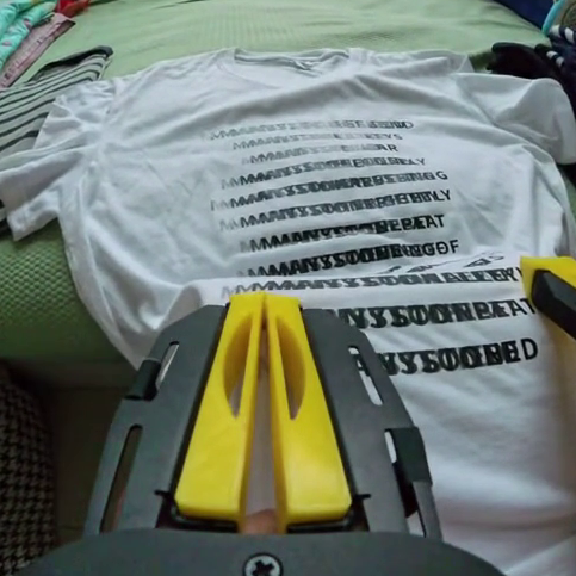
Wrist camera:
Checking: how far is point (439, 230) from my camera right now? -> 30.6 cm, roughly.
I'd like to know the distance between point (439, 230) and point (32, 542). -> 87.3 cm or so.
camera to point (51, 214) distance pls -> Roughly 29.5 cm from the viewpoint.
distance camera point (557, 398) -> 14.8 cm or so.
